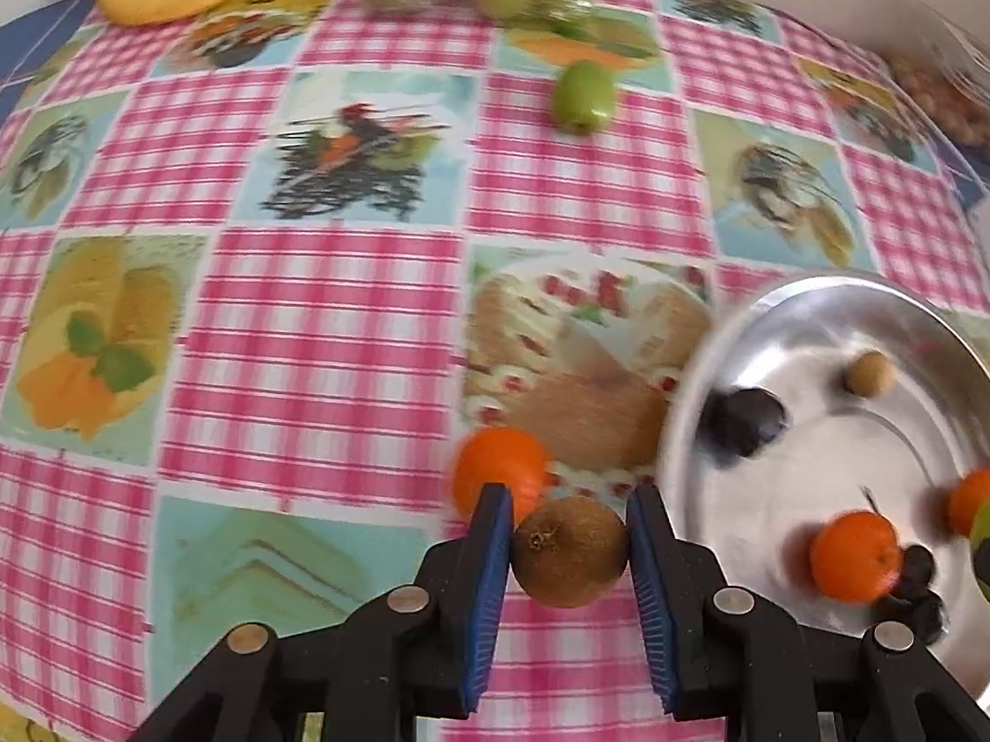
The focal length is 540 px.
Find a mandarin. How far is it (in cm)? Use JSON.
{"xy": [500, 468], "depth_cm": 17.0}
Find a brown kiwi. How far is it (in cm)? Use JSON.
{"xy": [572, 551], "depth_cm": 10.3}
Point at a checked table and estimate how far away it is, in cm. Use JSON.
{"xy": [293, 337], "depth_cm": 20.4}
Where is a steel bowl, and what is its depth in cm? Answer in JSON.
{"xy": [738, 346], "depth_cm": 21.1}
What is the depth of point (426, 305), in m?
0.221
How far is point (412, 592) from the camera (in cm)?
7.5
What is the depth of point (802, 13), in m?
0.406
